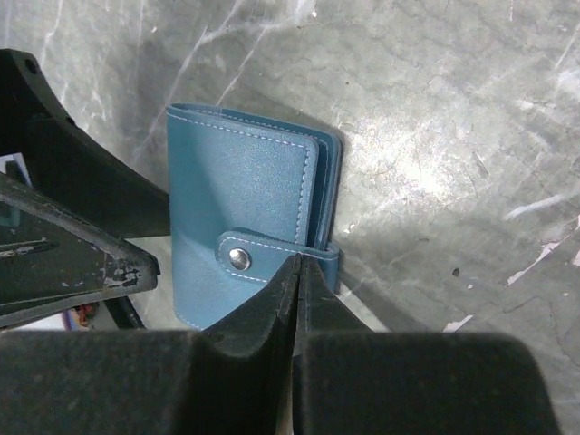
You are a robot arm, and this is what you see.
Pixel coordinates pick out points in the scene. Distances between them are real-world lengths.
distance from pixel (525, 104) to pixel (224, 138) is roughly 101 mm
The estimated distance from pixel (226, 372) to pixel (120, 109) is 252 mm.
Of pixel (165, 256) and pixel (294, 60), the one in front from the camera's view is pixel (294, 60).
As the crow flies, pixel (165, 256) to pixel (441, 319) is 184 mm.
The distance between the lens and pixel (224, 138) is 151 mm.
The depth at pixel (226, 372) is 44 mm.
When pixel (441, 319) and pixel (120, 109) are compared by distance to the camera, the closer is pixel (441, 319).
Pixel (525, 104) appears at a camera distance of 96 mm.
